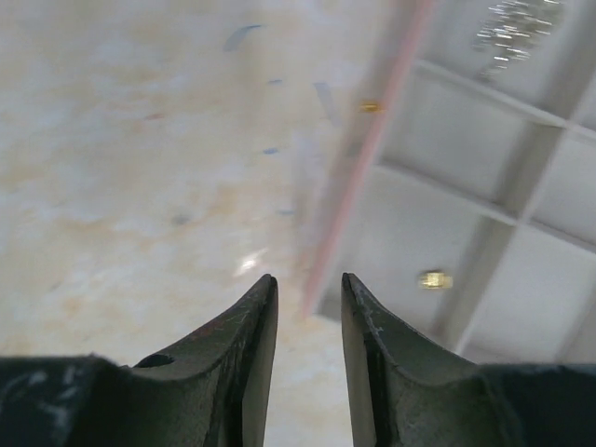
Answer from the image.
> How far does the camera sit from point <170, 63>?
approximately 20.8 cm
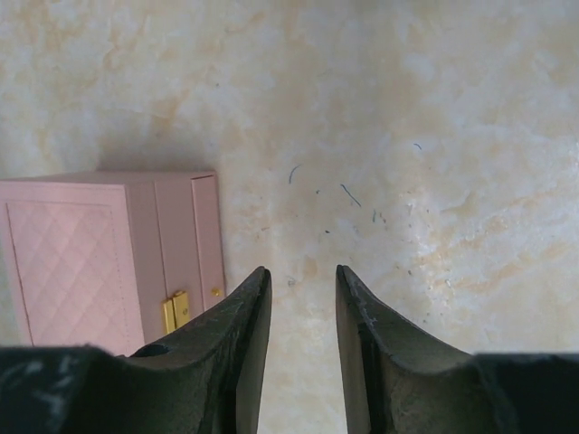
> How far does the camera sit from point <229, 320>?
approximately 9.2 cm
